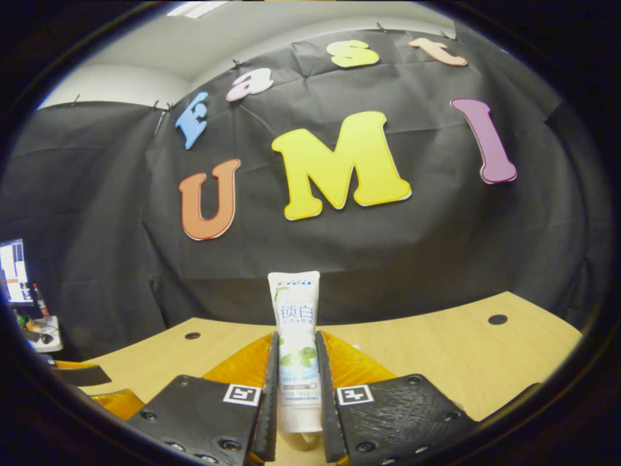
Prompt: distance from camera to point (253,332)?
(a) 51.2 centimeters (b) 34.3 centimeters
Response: a

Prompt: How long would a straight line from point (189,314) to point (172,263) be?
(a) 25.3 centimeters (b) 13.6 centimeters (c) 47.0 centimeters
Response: a

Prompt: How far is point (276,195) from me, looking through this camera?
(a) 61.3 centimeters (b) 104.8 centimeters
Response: a

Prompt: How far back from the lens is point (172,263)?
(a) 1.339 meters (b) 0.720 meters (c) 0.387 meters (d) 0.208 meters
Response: b

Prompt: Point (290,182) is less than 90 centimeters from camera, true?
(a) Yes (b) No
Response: a

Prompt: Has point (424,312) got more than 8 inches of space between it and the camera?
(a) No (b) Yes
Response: b

